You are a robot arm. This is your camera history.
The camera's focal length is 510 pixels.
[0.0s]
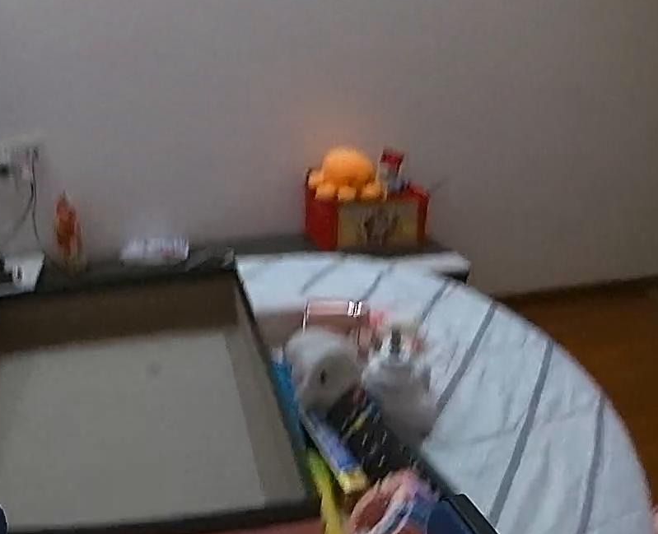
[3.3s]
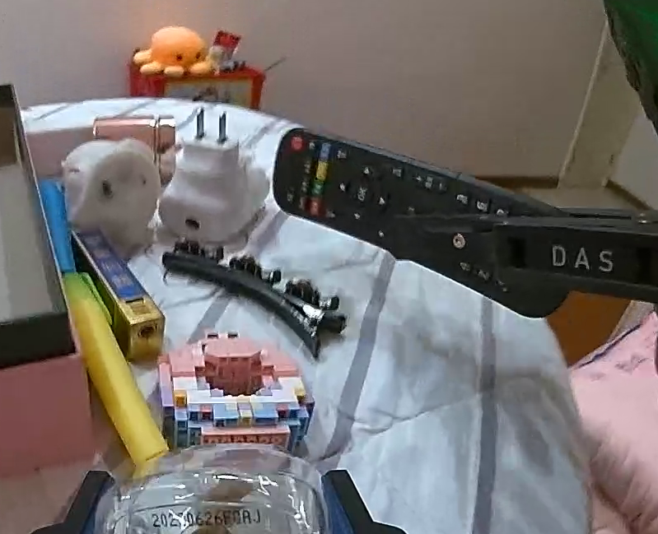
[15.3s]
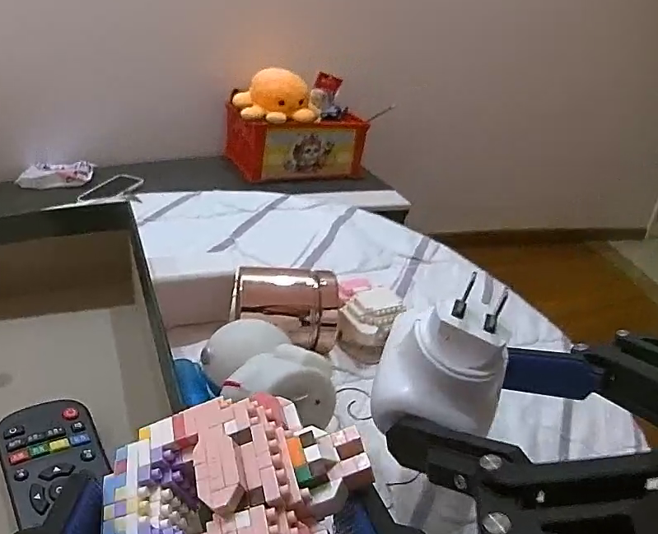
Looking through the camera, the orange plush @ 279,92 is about 112.9 centimeters away.
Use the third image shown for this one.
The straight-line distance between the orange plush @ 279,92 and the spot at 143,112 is 35.6 centimeters.
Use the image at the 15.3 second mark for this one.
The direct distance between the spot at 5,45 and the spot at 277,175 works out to 73.2 centimeters.
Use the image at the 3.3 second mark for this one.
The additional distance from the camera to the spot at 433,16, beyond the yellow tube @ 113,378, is 161.9 centimeters.
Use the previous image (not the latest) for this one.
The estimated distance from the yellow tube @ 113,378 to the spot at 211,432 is 3.8 centimeters.
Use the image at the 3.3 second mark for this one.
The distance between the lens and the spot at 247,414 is 15.1 centimeters.
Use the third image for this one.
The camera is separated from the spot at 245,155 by 122.2 centimeters.
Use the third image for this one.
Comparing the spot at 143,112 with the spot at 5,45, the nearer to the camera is the spot at 5,45.
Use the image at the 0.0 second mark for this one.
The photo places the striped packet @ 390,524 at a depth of 22.2 centimeters.
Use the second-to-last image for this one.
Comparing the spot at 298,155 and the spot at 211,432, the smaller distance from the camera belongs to the spot at 211,432.
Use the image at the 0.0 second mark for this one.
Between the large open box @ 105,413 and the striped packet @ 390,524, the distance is 22.0 centimeters.
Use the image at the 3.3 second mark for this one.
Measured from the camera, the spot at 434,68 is 191.3 centimeters away.
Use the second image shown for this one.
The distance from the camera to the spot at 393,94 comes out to 187.6 centimeters.
